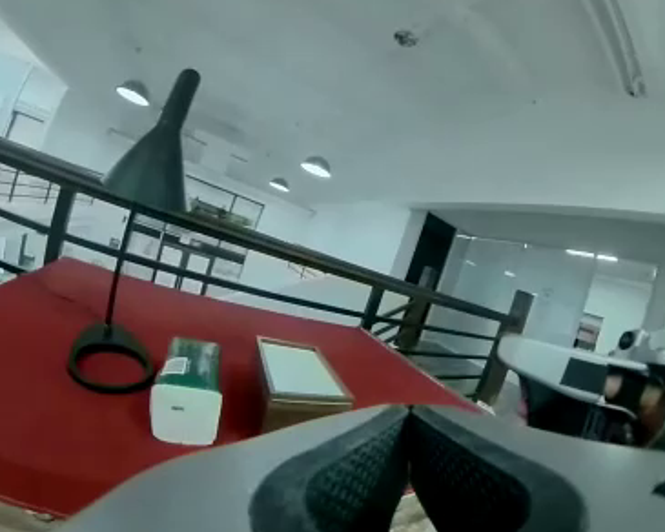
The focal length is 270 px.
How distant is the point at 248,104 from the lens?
548.1cm

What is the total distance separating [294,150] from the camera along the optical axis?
22.755 feet

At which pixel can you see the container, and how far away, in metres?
(301,372), 0.455 metres

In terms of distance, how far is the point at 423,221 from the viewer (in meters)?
4.500

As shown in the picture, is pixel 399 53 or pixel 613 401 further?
pixel 399 53

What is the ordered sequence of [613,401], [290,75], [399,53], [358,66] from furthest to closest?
[290,75]
[358,66]
[399,53]
[613,401]

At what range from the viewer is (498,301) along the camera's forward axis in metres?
4.316

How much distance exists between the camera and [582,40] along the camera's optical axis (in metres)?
1.385

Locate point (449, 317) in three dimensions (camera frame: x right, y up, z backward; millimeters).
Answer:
(2284, -1056, -5047)

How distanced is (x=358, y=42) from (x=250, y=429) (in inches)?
161.05

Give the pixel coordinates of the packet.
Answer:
[188,392]

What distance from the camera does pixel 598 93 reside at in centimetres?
168.4

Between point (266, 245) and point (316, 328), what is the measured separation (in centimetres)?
40.1

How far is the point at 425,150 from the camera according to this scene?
3905 millimetres

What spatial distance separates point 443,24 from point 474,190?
1.935 meters

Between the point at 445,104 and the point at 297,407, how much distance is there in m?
4.310

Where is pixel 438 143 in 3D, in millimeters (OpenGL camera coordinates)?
(1506, 1872, -3677)

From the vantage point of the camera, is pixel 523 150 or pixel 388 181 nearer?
pixel 523 150

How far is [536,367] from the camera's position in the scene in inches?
5.47
